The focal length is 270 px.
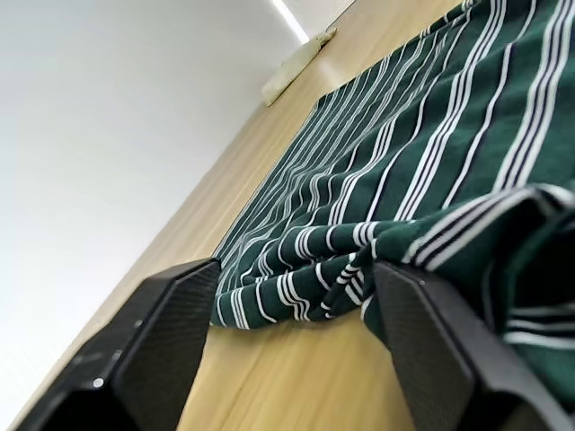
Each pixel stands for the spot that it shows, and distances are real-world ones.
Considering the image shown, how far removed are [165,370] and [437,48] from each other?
29.6cm

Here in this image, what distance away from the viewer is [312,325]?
0.471 ft

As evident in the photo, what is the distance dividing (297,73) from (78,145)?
517 mm

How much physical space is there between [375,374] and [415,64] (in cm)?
26.5

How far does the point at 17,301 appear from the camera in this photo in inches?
19.17

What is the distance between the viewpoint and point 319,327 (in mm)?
139

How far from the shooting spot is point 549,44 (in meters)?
0.126

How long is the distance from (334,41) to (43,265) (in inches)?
29.97

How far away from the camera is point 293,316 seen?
152 mm

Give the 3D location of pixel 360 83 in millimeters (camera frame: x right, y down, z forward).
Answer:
(84, -180, 327)

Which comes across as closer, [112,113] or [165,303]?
[165,303]

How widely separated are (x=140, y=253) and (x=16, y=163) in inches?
10.53

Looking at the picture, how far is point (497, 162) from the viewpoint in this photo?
0.112 meters

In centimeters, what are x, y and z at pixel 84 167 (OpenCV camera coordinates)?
(-41.9, -13.4, 55.1)

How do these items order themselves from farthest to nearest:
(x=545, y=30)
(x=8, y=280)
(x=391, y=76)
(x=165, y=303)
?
(x=8, y=280)
(x=391, y=76)
(x=545, y=30)
(x=165, y=303)

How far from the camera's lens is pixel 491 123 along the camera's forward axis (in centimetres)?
12.8

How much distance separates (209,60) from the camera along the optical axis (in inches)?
27.94

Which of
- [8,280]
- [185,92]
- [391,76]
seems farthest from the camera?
[185,92]

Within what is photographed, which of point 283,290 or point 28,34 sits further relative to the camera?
point 28,34

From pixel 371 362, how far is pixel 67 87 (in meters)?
0.720

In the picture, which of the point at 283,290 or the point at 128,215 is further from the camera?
the point at 128,215

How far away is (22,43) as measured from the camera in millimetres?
488

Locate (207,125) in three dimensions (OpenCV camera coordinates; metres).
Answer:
(-0.217, -0.283, 0.712)
